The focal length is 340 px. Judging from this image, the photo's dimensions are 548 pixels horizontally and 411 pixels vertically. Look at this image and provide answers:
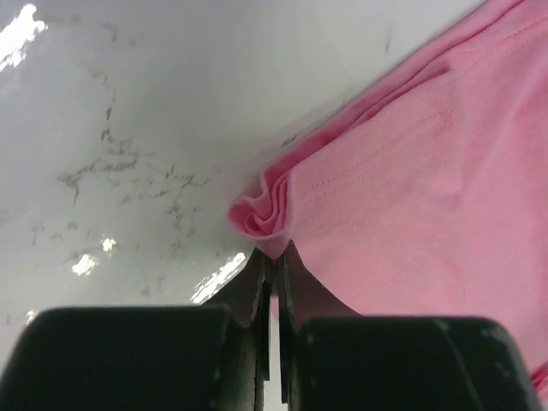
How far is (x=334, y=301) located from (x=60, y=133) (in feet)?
0.30

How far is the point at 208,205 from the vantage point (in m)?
0.13

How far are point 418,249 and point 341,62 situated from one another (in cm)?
11.6

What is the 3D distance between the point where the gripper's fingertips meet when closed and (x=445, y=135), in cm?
9.8

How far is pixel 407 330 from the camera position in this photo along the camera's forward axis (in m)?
0.03

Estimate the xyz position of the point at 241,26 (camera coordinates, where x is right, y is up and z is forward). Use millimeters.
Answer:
(-12, 58, 107)

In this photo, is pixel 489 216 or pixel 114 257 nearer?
pixel 114 257

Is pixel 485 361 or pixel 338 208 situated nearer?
pixel 485 361

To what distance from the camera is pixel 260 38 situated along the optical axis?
111 millimetres

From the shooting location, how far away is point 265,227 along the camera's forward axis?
141 millimetres

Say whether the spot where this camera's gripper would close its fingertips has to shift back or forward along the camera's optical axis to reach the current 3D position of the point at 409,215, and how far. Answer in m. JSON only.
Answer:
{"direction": "forward", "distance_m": 0.025}

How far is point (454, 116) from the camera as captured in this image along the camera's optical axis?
15.7 centimetres

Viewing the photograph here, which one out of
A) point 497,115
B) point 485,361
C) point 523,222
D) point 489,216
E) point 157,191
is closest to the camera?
point 485,361

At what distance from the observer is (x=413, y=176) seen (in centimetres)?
16.3

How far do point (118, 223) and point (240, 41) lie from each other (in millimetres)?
75

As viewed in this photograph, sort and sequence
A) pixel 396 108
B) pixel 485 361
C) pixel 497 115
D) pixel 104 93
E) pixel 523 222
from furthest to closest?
pixel 523 222 > pixel 497 115 > pixel 396 108 > pixel 104 93 > pixel 485 361

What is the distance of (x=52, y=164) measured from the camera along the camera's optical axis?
10.2 centimetres

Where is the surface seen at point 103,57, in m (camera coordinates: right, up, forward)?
(-0.051, 0.043, 0.096)

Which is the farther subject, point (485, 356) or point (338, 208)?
point (338, 208)

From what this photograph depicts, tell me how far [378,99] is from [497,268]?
181 mm

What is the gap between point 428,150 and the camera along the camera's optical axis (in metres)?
0.16

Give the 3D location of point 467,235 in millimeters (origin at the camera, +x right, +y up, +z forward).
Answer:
(116, -17, 205)

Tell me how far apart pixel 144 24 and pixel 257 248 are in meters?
0.08

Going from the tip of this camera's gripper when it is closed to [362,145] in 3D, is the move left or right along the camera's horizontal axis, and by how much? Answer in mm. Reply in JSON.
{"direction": "right", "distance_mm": 38}

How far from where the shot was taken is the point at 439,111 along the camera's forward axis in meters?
0.15

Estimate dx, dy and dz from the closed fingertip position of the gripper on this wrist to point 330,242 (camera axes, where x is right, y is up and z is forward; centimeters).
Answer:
(2.7, 0.1, 1.2)
